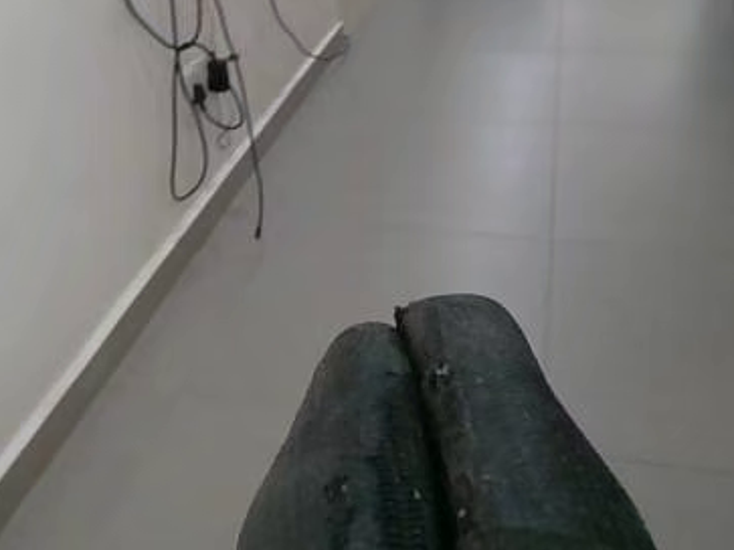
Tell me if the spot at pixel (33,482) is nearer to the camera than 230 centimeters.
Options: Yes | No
Yes
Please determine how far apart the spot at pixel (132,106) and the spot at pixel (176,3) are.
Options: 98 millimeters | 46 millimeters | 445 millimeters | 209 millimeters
209 millimeters
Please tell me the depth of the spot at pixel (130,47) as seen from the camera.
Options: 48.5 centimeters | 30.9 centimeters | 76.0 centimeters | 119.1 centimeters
119.1 centimeters
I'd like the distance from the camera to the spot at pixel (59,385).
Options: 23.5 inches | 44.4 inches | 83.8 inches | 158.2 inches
44.4 inches
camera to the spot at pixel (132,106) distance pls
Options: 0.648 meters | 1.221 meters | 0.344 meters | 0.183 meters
1.221 meters
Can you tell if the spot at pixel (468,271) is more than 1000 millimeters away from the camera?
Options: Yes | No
Yes
